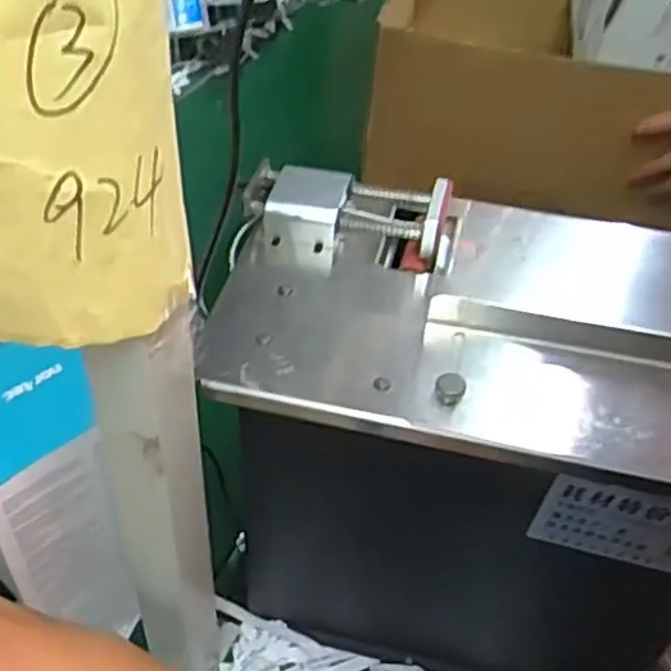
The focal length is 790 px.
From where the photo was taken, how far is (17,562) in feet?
1.580

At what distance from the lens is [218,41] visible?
56.27 inches

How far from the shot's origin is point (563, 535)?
46.5cm

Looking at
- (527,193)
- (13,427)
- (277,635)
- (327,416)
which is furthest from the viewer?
(527,193)

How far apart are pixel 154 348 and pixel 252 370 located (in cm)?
9.2

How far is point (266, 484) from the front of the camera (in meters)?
0.591

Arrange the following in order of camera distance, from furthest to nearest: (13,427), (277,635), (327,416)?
(277,635)
(13,427)
(327,416)

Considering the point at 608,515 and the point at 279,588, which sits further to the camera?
the point at 279,588

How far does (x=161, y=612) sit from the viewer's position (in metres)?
0.497

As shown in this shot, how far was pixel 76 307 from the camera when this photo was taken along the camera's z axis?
30.8 cm

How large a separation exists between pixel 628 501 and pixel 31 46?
0.357 m

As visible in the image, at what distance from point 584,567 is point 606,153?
0.426 metres

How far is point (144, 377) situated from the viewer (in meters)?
0.357

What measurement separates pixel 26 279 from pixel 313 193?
25.5 cm

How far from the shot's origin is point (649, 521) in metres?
0.438

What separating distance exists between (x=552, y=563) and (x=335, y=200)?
30.0cm

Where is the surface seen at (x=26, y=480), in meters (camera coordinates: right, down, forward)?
(-0.187, 0.087, 0.460)

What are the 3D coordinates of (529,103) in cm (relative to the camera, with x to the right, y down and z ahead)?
(18.5, -22.0, 81.5)

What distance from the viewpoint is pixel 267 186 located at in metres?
0.534

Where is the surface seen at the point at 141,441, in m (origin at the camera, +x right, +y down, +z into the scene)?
(-0.097, 0.054, 0.389)

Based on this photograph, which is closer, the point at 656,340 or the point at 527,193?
the point at 656,340

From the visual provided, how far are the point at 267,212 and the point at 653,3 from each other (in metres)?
0.417
